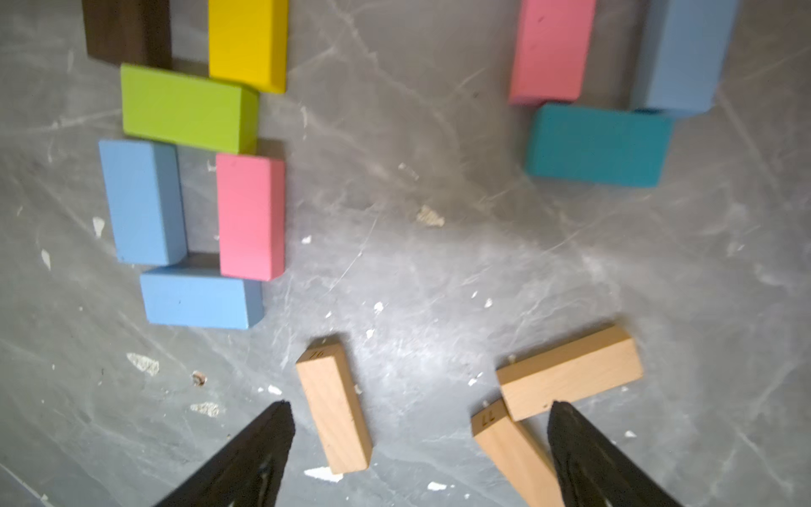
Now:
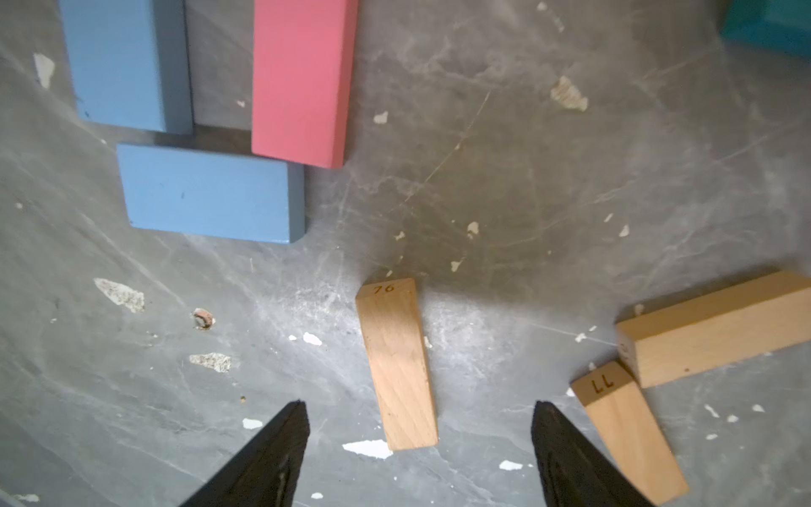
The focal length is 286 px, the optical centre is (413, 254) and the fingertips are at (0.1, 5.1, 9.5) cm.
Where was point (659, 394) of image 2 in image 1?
[537, 424]
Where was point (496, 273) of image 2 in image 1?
[400, 337]
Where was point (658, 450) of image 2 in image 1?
[540, 472]
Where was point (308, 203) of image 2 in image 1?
[263, 296]
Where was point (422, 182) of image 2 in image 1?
[339, 278]
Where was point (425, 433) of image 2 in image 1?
[357, 460]
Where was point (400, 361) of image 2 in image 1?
[331, 405]
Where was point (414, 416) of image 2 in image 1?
[346, 447]
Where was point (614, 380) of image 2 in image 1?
[495, 415]
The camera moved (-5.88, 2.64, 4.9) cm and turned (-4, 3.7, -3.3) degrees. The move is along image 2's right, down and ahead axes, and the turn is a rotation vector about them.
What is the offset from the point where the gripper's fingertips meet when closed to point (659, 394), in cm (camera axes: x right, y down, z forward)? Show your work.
In image 1: (537, 424)
Lens distortion: small
With the camera's turn undone = (537, 424) rotated by (4, -3.7, 3.3) degrees = (503, 400)
Disparity in x = 503 - 659 = -156 px
Pixels from centre = 503 - 413 = 90 px
Depth = (focal length · move right - pixels from centre · move ahead) / disparity = (286 · (-5.88) - 90 · 4.9) / (-156) = (-1681.68 - 441) / (-156) = -2122.68 / (-156) = 13.6 cm
Right of the camera ≈ 11.7 cm
Down from the camera ≈ 6.2 cm
From the fingertips = (right, down, depth) - fingertips = (11.7, 6.2, 13.6) - (0.1, 5.1, 9.5) = (11.6, 1.1, 4.1) cm
Would closing now pinch that exact spot? no
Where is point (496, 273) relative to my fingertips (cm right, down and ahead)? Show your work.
In image 1: (400, 337)
Lens distortion: small
With the camera's turn undone = (400, 337) rotated by (4, -3.7, 3.3) degrees = (378, 315)
Disparity in x = 378 - 496 = -118 px
Pixels from centre = 378 - 413 = -35 px
Depth = (focal length · move right - pixels from centre · move ahead) / disparity = (286 · (-5.88) - (-35) · 4.9) / (-118) = (-1681.68 - (-171.5)) / (-118) = -1510.18 / (-118) = 12.8 cm
Right of the camera = (x - centre x) · depth / focal length = (496 - 413) · 12.8 / 286 = 3.7 cm
Down from the camera = (y - centre y) · depth / focal length = (273 - 254) · 12.8 / 286 = 0.9 cm
From the fingertips = (right, down, depth) - fingertips = (3.7, 0.9, 12.8) - (0.1, 5.1, 9.5) = (3.6, -4.2, 3.3) cm
Would closing now pinch that exact spot? no
